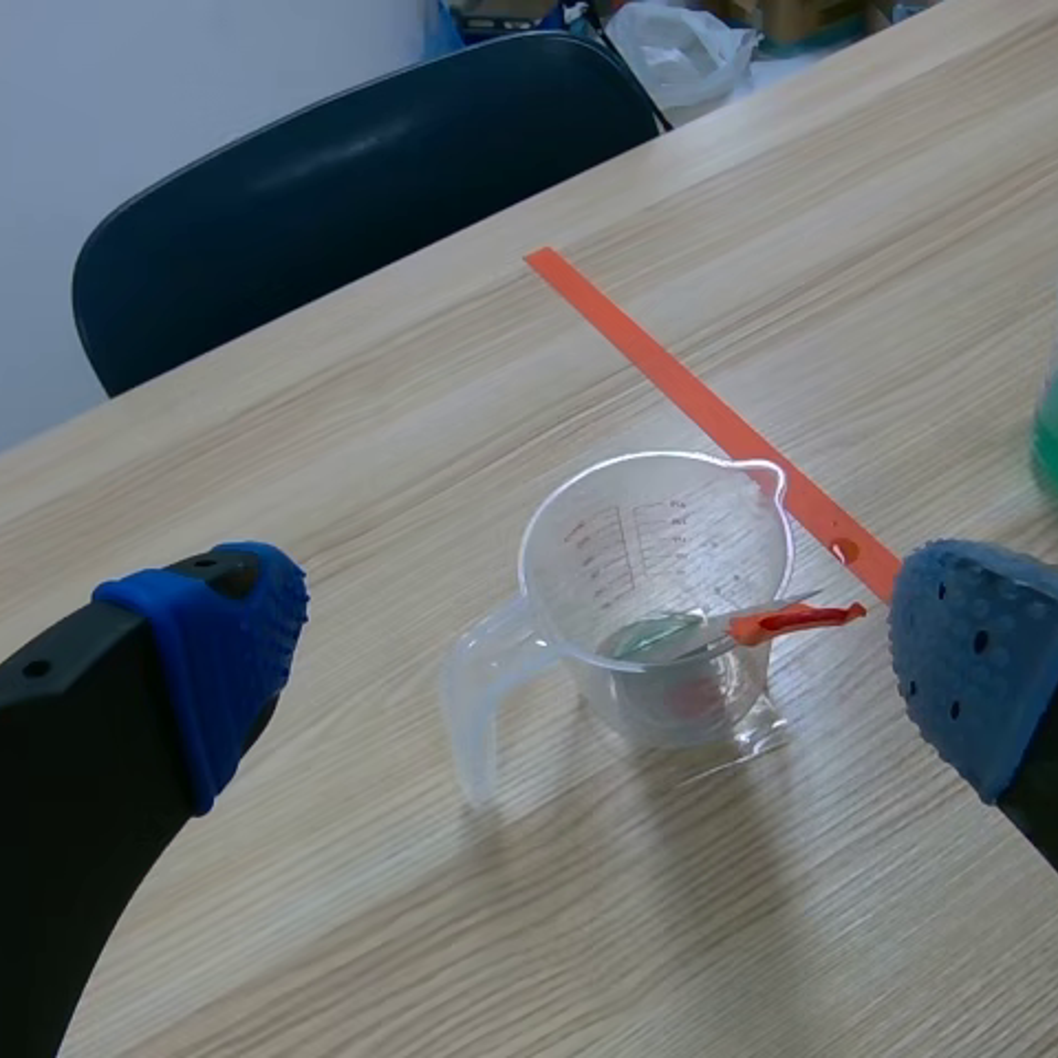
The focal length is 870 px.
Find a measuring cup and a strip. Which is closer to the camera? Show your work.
Measuring cup: at (657, 534), depth ≈ 34.5 cm
Strip: at (814, 508), depth ≈ 39.8 cm
Compare the depths: 34.5 < 39.8
Closer: measuring cup
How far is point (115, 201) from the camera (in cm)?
96.5
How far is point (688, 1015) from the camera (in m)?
0.284
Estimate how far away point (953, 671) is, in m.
0.101
